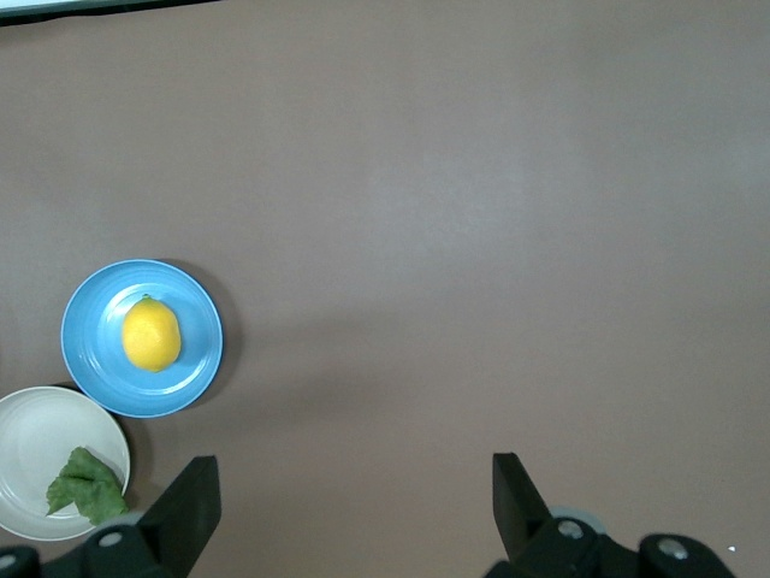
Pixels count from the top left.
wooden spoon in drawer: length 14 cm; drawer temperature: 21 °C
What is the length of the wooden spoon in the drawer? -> 14 cm
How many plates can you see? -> There are two plates.
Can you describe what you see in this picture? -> A blue plate with a lemon on it sits beside a white plate holding a green leaf, with dark gripper fingers at the bottom edge.
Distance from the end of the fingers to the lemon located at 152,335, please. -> Close to 450 mm.
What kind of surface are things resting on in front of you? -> A plain grey-brown surface
